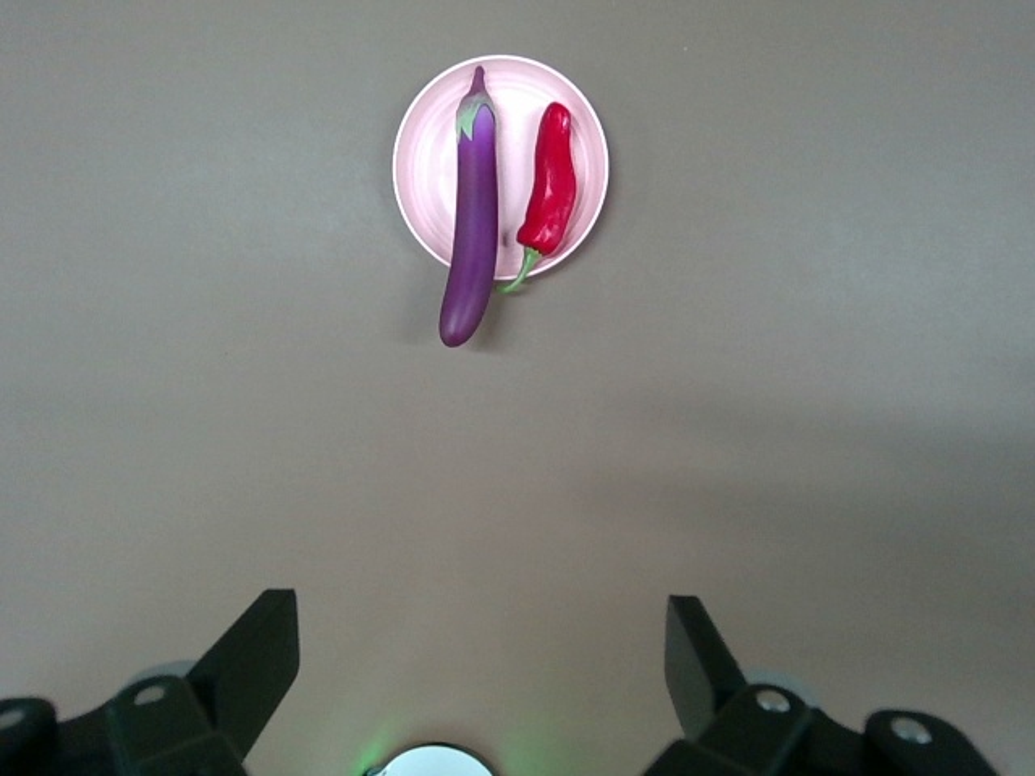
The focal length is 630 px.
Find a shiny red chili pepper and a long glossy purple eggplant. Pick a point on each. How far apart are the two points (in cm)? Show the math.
Shiny red chili pepper: at (555, 186), depth: about 55.5 cm
Long glossy purple eggplant: at (476, 233), depth: about 55.2 cm
Gap in the image plane: about 8.2 cm
Depth gap = 55.5 - 55.2 = 0.3 cm
Distance = sqrt(gap in the image plane^2 + depth gap^2) = sqrt(8.2^2 + 0.3^2) = 8.2 cm
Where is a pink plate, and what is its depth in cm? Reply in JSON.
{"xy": [523, 84], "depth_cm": 57.5}
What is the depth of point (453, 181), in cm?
59.7
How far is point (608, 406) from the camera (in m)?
0.634
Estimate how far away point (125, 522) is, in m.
0.676
